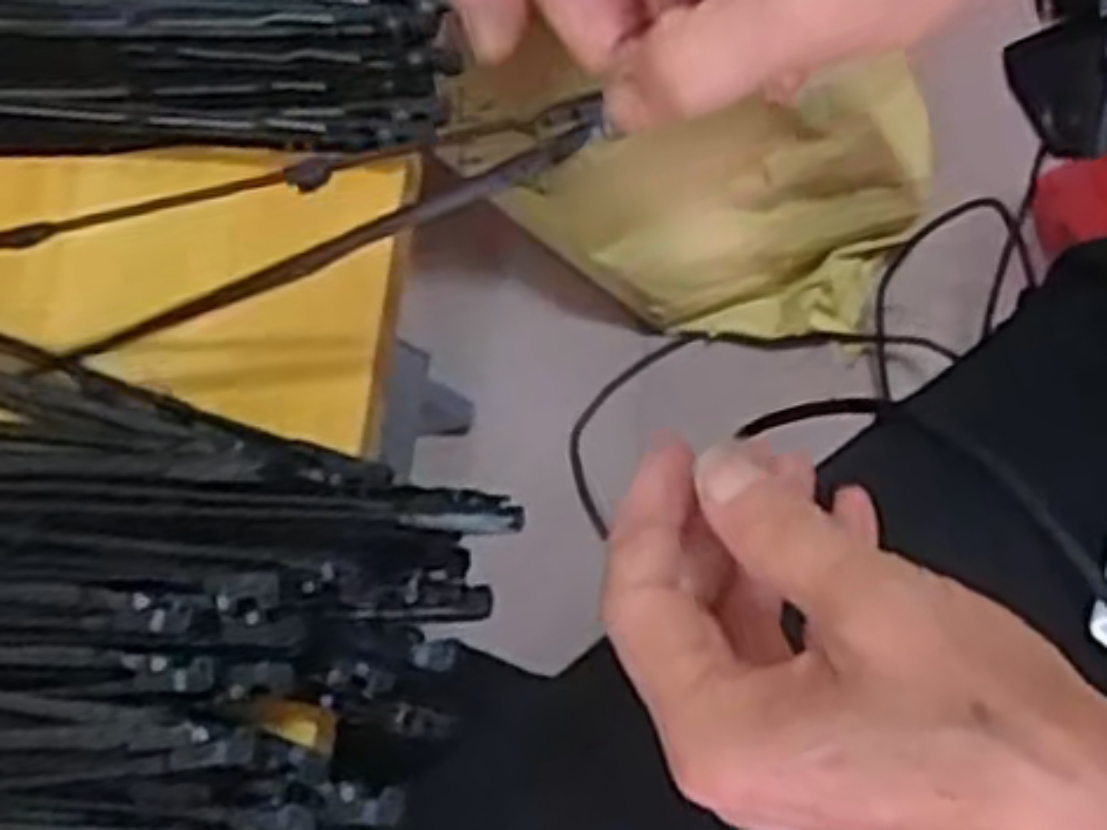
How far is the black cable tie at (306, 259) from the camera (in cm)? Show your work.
Endpoints: (50, 369), (598, 98)
Actual span ≈ 14.7 cm
Span in the image = √((598 - 50)² + (369 - 98)²) = 611 px
Focal length ≈ 1440 px
Depth = focal length · actual span / span in the image = 1440 · 14.7 / 611 = 34.6 cm
